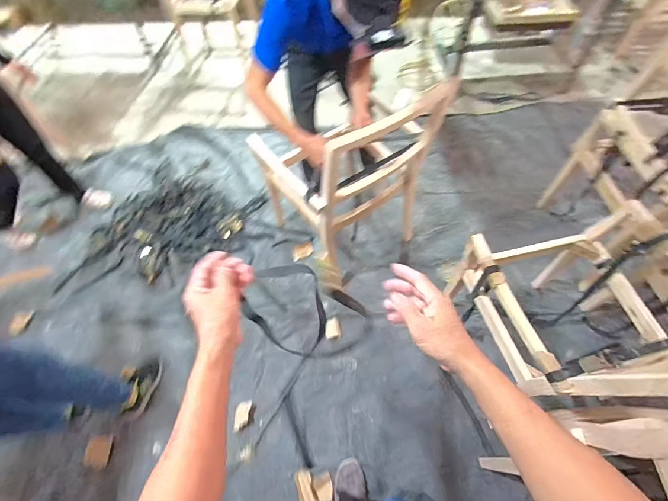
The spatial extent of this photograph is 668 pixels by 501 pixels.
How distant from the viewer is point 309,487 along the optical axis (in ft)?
3.98

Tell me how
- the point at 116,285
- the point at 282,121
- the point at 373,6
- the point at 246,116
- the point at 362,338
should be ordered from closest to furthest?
the point at 373,6 → the point at 282,121 → the point at 362,338 → the point at 116,285 → the point at 246,116

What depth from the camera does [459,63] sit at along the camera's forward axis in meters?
2.12

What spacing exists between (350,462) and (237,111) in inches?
90.02

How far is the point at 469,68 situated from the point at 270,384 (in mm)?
2208

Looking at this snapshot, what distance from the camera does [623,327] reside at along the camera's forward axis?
54.13 inches

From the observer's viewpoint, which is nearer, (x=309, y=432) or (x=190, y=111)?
(x=309, y=432)

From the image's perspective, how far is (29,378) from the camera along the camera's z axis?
986 mm

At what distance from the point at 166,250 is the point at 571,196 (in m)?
2.11

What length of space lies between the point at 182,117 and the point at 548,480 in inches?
105.39

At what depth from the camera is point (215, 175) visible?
2.05 m

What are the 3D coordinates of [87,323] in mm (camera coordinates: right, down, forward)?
(-1132, 336, 1555)

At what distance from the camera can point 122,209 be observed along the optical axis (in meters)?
1.93

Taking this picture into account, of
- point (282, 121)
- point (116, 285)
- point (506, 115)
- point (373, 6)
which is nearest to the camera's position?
point (373, 6)

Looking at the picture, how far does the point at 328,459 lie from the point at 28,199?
1901 millimetres

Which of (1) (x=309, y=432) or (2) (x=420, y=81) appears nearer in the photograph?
(1) (x=309, y=432)

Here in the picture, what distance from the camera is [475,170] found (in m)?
2.12

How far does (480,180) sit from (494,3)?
93.8cm

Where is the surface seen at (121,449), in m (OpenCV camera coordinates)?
(-0.828, 0.773, 1.318)

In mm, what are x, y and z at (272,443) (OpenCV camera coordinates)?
(-237, 745, 1309)

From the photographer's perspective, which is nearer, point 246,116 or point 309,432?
point 309,432

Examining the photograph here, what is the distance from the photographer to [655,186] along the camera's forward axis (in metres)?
1.15

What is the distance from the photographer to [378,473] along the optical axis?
1239mm
